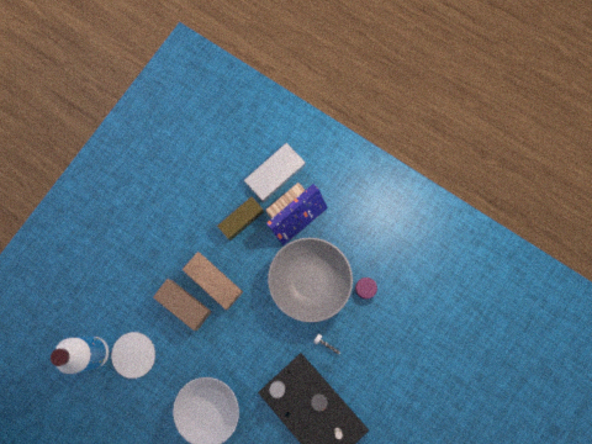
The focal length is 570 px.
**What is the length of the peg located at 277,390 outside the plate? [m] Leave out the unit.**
0.03

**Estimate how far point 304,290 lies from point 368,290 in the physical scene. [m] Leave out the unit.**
0.12

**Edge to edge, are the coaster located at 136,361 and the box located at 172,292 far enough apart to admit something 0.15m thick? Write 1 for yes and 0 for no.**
0

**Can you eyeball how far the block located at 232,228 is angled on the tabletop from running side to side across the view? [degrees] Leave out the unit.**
41

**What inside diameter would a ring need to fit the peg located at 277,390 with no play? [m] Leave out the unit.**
0.03

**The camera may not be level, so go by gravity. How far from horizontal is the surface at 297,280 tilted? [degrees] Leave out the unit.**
3

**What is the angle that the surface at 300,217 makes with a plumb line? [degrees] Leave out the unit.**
21

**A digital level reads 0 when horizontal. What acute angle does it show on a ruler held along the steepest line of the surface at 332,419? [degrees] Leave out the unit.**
0

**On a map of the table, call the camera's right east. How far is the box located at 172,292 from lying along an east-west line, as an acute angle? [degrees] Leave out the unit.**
36

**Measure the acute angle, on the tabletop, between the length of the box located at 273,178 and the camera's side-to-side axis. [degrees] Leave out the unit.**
42

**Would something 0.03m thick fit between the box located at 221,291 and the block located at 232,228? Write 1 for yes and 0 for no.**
1

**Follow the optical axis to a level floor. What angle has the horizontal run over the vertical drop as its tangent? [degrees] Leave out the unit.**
10

